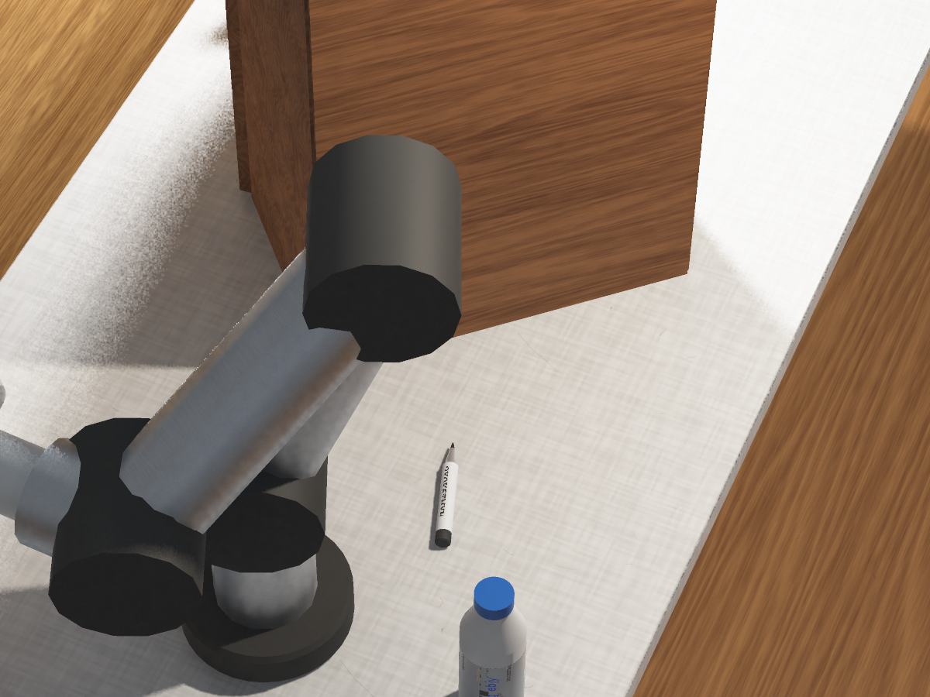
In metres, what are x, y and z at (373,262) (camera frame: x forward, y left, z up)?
(1.943, 0.060, 0.056)

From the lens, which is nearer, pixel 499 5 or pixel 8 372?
pixel 499 5

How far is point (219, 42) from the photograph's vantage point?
2.755 m

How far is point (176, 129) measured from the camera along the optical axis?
8.817 ft

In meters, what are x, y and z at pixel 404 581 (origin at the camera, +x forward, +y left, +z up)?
(2.387, 0.048, -0.187)

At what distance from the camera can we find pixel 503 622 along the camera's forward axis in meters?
2.200

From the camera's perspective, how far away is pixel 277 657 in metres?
2.303

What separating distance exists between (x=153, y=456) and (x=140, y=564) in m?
0.075

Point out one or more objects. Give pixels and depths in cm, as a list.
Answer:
- bottle (492, 643): 220.8 cm

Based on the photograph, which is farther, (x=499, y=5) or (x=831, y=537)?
(x=831, y=537)

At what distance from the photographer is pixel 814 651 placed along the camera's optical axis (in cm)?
306.5

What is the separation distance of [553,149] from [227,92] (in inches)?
17.20

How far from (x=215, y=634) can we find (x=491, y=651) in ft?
0.778

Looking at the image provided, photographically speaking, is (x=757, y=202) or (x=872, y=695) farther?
(x=872, y=695)

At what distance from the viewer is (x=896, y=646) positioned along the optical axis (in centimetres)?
306.9

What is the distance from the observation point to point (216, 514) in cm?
206.2

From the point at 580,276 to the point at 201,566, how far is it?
59.4 cm

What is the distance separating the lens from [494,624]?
7.216 ft
